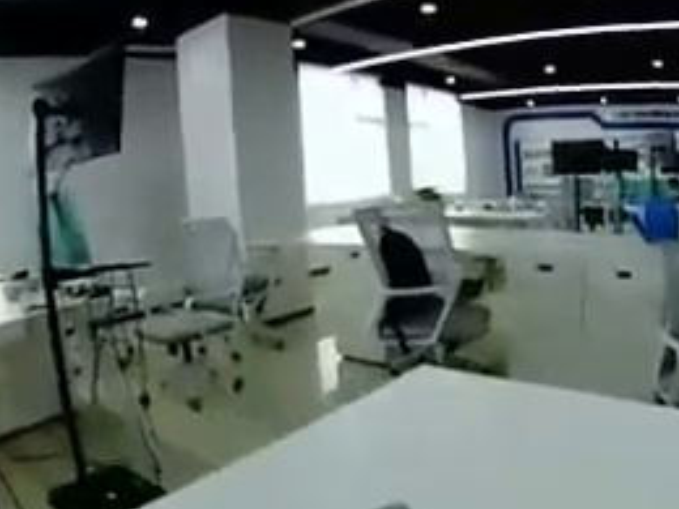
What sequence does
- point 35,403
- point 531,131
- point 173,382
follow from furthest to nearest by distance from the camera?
point 531,131
point 173,382
point 35,403

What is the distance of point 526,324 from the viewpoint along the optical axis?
8.737ft

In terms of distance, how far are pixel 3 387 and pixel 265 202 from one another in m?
2.553

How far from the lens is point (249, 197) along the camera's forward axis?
4.338 meters

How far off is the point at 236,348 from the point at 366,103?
3.098m

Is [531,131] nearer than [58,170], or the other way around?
[58,170]

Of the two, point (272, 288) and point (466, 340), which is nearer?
point (466, 340)

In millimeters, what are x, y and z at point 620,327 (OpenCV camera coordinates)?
(1288, 298, 2277)

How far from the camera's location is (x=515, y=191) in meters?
5.816

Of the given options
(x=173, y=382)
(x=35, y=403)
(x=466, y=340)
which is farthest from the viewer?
(x=173, y=382)

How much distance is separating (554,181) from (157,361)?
14.111 ft

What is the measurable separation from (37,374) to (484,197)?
4.604 m

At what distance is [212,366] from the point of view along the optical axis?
350.2 centimetres

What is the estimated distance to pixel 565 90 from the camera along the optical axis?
5.516 meters

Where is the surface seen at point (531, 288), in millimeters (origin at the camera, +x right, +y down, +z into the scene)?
(960, 151, 2642)

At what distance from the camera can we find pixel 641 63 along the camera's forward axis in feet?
17.509

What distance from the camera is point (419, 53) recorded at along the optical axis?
215.77 inches

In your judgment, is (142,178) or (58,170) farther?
(142,178)

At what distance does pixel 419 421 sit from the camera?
80.4 centimetres

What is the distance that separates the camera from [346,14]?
497.8 cm

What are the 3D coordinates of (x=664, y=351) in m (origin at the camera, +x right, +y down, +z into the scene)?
(1.189, 0.312, 1.736)

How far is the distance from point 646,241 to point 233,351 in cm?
278.9

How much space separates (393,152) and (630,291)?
151.25 inches
